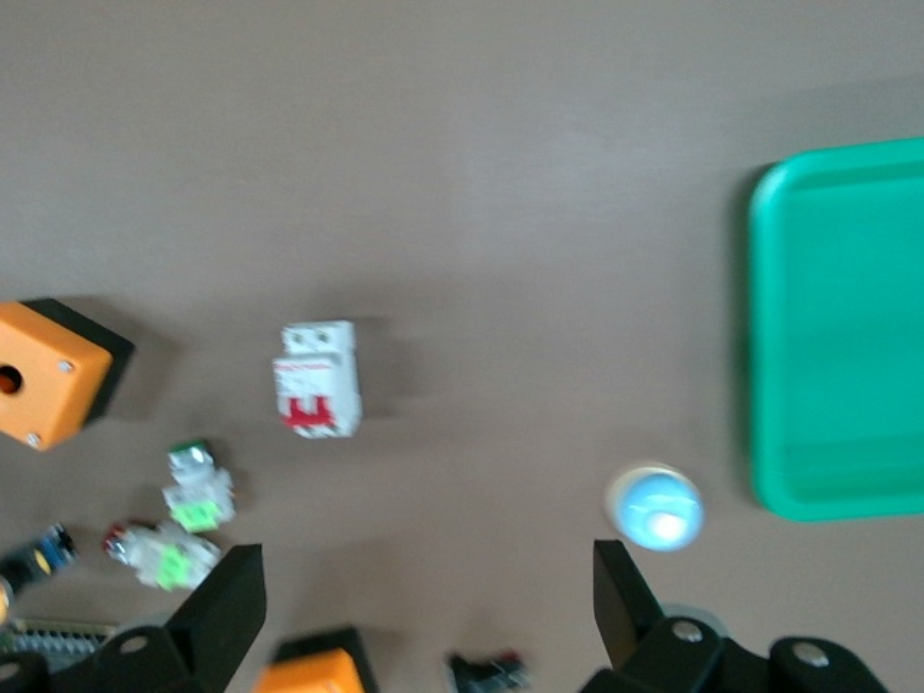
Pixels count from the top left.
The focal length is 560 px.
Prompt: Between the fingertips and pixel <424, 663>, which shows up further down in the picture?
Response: Pixel <424, 663>.

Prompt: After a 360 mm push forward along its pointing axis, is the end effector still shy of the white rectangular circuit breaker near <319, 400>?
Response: No.

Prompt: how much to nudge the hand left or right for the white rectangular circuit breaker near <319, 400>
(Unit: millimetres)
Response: Left 82 mm.

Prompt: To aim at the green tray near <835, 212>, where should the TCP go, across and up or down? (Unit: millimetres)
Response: Right 277 mm, up 129 mm.

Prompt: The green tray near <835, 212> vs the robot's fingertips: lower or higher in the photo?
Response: Higher.

